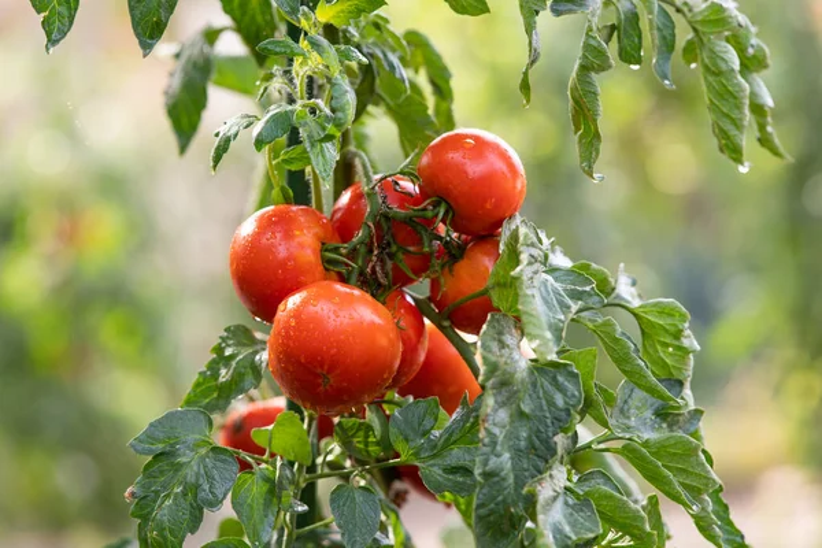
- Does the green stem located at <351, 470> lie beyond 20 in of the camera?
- yes
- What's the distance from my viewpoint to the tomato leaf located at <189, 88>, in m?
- 0.993 m
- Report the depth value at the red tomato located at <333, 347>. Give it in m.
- 0.750 m
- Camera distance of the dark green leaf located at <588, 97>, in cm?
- 75.9 cm
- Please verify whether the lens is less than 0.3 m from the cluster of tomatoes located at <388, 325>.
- no
